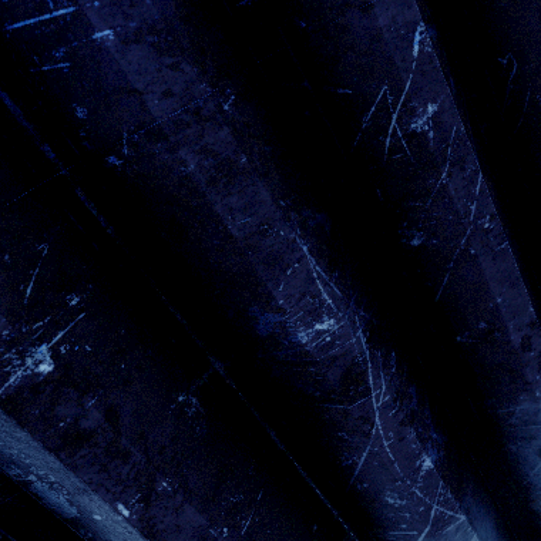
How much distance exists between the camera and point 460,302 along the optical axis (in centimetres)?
128

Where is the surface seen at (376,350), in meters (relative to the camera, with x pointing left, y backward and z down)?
(-0.28, -1.20, 0.20)

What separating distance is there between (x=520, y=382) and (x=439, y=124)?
0.88 meters

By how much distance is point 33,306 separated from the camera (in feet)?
3.02

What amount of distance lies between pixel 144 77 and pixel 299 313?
0.58 meters

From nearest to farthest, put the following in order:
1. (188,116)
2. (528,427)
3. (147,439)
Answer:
(188,116) → (147,439) → (528,427)

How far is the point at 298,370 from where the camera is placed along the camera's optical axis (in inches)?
45.6

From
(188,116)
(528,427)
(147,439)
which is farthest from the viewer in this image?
(528,427)

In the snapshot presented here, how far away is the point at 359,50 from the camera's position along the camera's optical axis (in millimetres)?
933

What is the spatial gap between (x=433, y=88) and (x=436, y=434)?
1.01m

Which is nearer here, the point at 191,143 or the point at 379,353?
the point at 191,143

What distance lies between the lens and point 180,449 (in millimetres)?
1123

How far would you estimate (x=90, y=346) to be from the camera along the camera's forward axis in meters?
0.99

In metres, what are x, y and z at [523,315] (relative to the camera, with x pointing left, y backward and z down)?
(-0.75, -1.28, 0.13)

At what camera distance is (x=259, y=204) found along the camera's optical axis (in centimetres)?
94

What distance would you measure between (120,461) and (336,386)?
1.57ft

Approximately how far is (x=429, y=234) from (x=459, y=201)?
12 centimetres

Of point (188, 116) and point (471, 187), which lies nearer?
point (188, 116)

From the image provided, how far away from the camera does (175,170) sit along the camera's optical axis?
893 millimetres

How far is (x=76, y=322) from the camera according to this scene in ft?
3.20

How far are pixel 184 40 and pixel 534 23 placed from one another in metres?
0.91

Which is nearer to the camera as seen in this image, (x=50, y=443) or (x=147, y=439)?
(x=50, y=443)

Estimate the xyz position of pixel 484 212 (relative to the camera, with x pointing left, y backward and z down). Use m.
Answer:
(-0.57, -1.12, -0.15)
